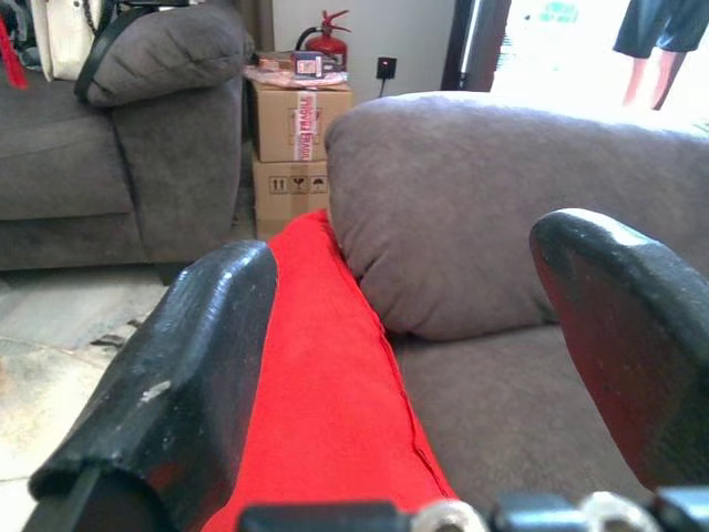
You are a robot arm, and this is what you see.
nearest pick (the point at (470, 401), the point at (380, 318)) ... the point at (470, 401)
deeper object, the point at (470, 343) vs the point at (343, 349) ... the point at (470, 343)
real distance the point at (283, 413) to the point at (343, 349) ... 0.059 m
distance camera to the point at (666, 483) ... 0.066 m
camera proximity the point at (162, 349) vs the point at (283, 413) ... the point at (162, 349)
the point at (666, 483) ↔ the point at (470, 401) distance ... 0.264 m
